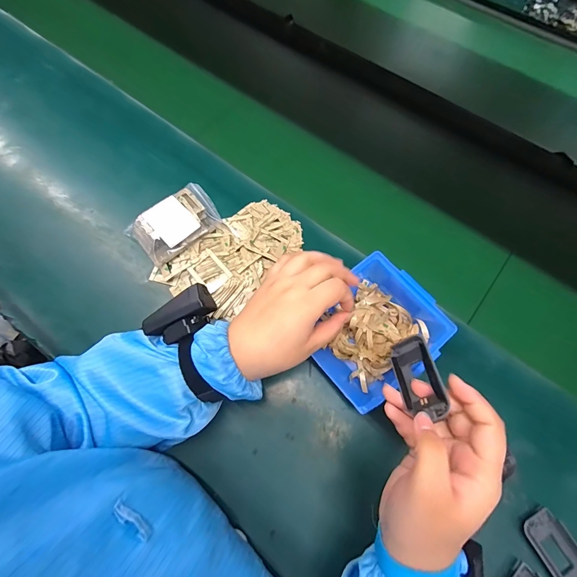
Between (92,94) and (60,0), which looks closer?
(92,94)

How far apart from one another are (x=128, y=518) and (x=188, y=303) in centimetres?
17.2

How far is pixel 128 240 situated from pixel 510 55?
2.746 ft

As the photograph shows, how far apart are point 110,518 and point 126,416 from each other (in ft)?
0.262

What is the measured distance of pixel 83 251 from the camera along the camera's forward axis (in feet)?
1.455

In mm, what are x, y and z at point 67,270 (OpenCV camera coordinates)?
(-299, -25, 437)

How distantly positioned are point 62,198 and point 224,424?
401 millimetres

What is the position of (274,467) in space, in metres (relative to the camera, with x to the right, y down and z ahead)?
(-0.016, 0.195, 0.357)

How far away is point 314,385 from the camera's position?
384 mm

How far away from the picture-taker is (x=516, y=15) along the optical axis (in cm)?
64.3

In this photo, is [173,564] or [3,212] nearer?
[173,564]

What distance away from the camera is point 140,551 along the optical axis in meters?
0.227

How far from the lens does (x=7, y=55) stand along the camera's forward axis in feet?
1.881

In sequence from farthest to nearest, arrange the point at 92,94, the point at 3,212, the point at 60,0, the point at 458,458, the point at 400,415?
the point at 60,0 → the point at 92,94 → the point at 3,212 → the point at 400,415 → the point at 458,458

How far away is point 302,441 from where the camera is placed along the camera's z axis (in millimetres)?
364

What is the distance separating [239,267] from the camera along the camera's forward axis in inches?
16.56

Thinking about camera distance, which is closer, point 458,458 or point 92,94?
point 458,458

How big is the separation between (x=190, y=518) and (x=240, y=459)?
93mm

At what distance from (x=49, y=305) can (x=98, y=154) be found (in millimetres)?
253

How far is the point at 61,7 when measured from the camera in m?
1.141

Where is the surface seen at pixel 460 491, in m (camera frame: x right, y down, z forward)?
(0.119, 0.140, 0.227)

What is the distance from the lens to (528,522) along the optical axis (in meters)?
0.333

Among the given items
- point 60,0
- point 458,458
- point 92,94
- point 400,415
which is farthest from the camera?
point 60,0
